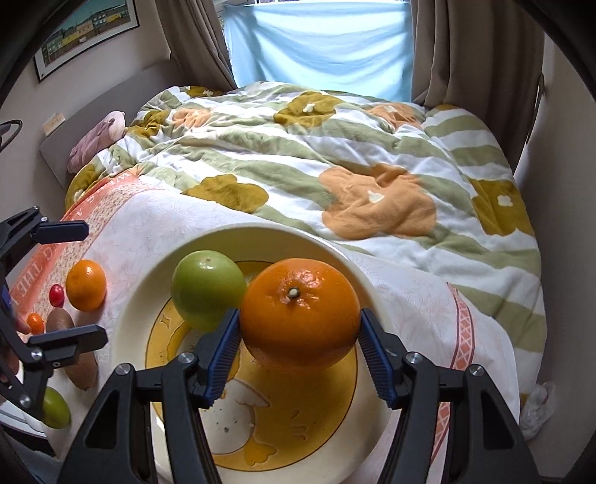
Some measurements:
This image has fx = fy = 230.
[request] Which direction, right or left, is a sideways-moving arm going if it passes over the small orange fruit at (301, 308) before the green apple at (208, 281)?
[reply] left
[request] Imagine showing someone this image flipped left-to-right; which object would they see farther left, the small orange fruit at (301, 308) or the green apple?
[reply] the small orange fruit
